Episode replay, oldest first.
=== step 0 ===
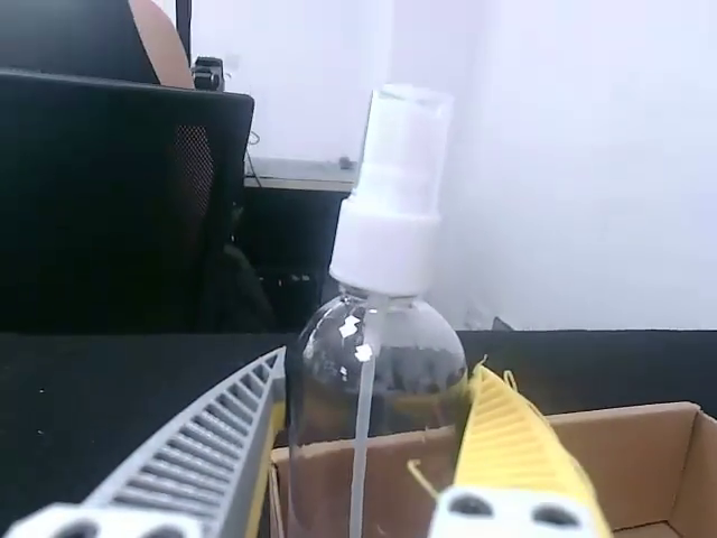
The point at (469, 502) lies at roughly 8 centimetres from the camera.
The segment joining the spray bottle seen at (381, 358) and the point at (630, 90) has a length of 91 centimetres.
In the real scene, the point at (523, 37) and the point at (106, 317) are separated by 101 centimetres, point to point.
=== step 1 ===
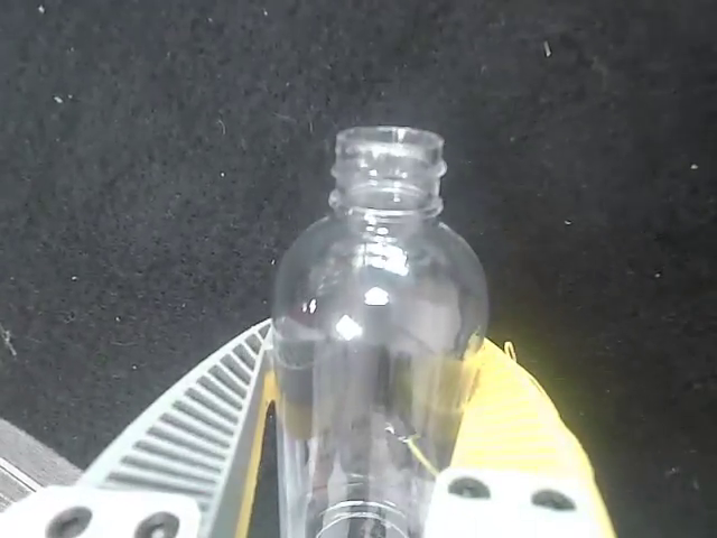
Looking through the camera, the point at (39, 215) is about 15 centimetres away.
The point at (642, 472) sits 14 centimetres from the camera.
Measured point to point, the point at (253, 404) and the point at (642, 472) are 11 centimetres apart.
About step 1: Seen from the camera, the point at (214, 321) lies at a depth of 15 centimetres.
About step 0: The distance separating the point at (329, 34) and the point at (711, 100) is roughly 111 centimetres.
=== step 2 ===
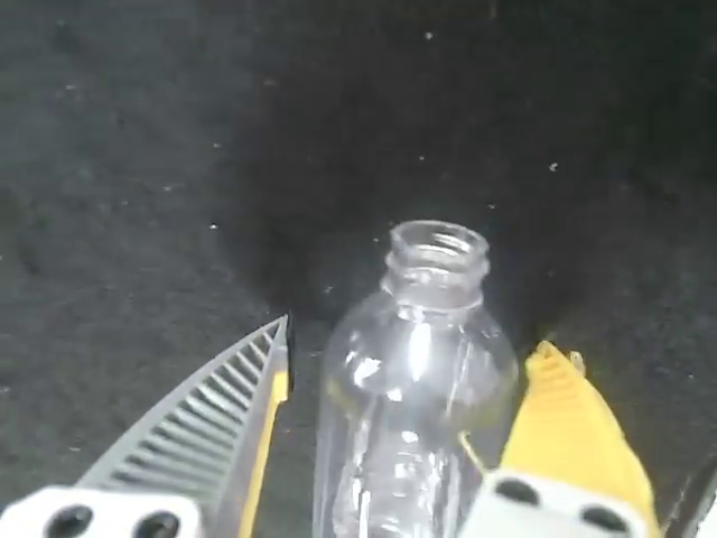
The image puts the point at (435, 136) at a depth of 11 centimetres.
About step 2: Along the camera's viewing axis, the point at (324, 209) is 12 centimetres out.
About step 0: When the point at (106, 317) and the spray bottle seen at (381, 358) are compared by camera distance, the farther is the point at (106, 317).
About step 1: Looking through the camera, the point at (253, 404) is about 10 centimetres away.
